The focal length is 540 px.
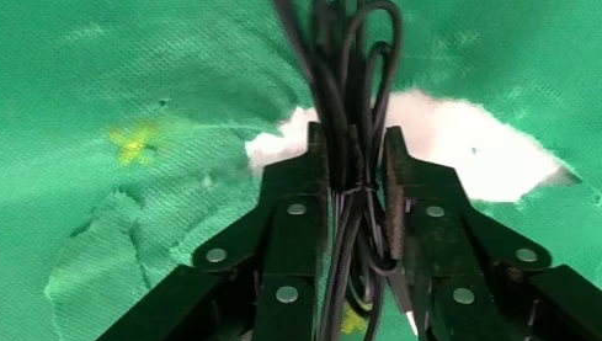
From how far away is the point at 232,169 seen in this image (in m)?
0.169

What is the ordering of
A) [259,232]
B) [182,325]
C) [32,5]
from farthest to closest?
1. [32,5]
2. [259,232]
3. [182,325]

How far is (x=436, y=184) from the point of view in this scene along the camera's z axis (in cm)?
12.3

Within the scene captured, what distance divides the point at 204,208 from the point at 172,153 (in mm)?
20

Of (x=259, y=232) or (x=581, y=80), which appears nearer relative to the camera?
(x=259, y=232)

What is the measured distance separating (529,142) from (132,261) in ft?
0.435

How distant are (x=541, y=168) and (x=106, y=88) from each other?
5.48 inches

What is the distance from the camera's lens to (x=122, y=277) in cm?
17.5

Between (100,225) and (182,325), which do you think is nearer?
(182,325)

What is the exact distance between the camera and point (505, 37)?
0.532 feet

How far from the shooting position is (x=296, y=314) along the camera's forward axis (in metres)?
0.086

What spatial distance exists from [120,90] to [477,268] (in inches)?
4.62

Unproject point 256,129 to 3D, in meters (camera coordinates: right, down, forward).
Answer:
(-0.014, -0.013, 0.166)

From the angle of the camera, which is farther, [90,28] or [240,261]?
[90,28]

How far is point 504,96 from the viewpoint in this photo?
6.54 inches

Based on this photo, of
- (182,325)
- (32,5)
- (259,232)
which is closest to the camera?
(182,325)

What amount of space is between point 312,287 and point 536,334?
0.133 feet

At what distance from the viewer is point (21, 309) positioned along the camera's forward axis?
6.97 inches

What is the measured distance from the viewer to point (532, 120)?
168 mm

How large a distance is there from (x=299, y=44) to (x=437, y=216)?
6.9 centimetres

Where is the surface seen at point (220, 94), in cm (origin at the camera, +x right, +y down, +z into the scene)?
(-2.4, -2.3, 16.4)

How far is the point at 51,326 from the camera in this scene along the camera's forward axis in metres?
0.178

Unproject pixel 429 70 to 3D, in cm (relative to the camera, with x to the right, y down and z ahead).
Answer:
(4.0, -3.1, 16.4)
